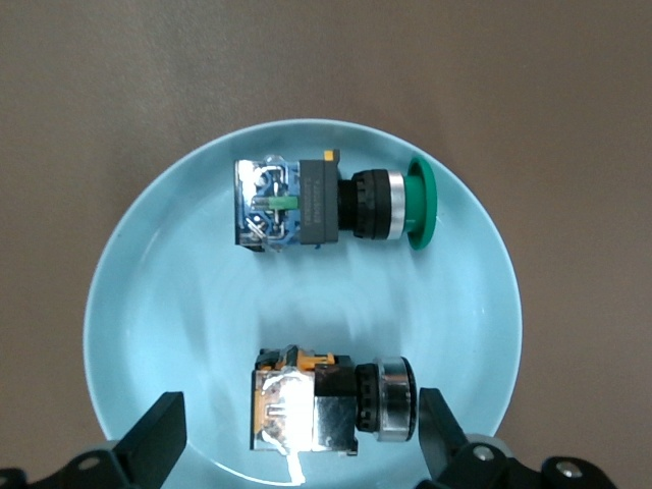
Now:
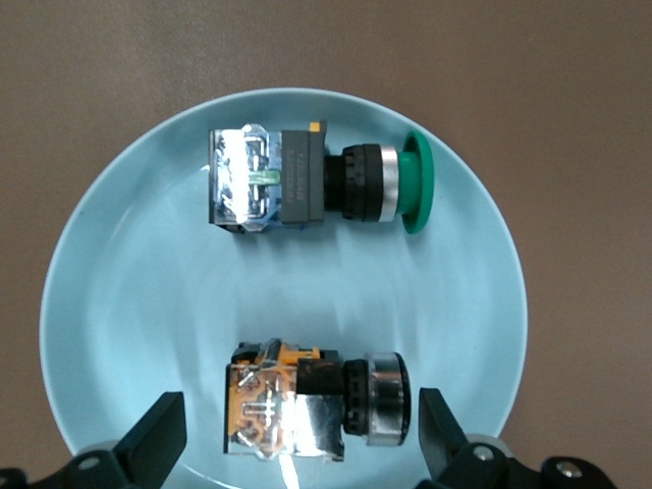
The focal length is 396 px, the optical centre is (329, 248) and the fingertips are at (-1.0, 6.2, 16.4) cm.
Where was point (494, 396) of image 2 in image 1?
[492, 396]
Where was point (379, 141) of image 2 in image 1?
[386, 165]
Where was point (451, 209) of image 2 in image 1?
[452, 225]
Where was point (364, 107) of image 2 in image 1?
[372, 135]
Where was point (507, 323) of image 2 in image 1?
[504, 328]
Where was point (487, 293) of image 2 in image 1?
[485, 301]
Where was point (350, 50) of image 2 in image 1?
[358, 79]
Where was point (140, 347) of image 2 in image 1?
[170, 355]
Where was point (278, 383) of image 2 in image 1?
[297, 387]
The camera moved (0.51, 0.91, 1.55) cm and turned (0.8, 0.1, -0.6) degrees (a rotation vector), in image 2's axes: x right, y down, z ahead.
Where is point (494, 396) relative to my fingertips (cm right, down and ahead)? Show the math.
Match in image 1: (492, 396)
Lens distortion: small
Corrected for the turn = (492, 396) rotated by (-0.8, -0.1, 0.6) degrees = (490, 404)
Disparity in y = 404 - 396 = 8 px, too small to triangulate
Depth ~ 16.6 cm
Right of the camera = (x - centre x) * depth / focal length = (494 - 329) * 16.6 / 396 = 6.9 cm
Down from the camera = (y - centre y) * depth / focal length = (396 - 248) * 16.6 / 396 = 6.2 cm
From the fingertips = (right, down, depth) - fingertips = (6.9, 6.2, 16.6) - (-1.0, 6.2, 16.4) = (7.9, 0.0, 0.2) cm
Would the fingertips close on that exact spot? no
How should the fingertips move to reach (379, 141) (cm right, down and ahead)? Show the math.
Match in image 1: (386, 165)
Lens distortion: small
Corrected for the turn = (386, 165) rotated by (-0.8, -0.1, 0.6) degrees = (386, 171)
Disparity in y = 171 - 141 = 30 px
Pixels from centre = 171 - 248 = -77 px
Depth = (focal length * move down - pixels from centre * move ahead) / disparity = (396 * 0.91 - (-77) * 1.55) / 30 = (360.36 - (-119.35)) / 30 = 479.71 / 30 = 16.0 cm
Right of the camera = (x - centre x) * depth / focal length = (379 - 329) * 16.0 / 396 = 2.0 cm
Down from the camera = (y - centre y) * depth / focal length = (141 - 248) * 16.0 / 396 = -4.3 cm
From the fingertips = (right, down, depth) - fingertips = (2.0, -4.3, 16.0) - (-1.0, 6.2, 16.4) = (3.0, -10.5, -0.4) cm
Would the fingertips close on that exact spot? no
